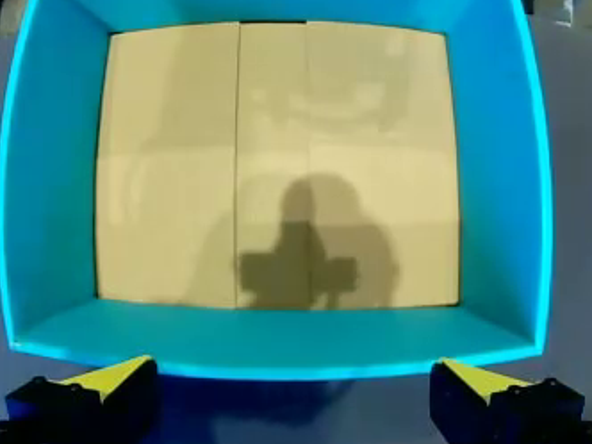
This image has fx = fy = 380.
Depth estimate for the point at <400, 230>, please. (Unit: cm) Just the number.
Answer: 34
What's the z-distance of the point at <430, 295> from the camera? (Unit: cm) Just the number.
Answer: 34
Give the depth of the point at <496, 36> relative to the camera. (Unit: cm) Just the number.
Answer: 24
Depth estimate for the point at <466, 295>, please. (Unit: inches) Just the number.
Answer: 13
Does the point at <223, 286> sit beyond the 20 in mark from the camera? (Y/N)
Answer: N
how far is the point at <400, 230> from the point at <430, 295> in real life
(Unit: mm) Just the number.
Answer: 69
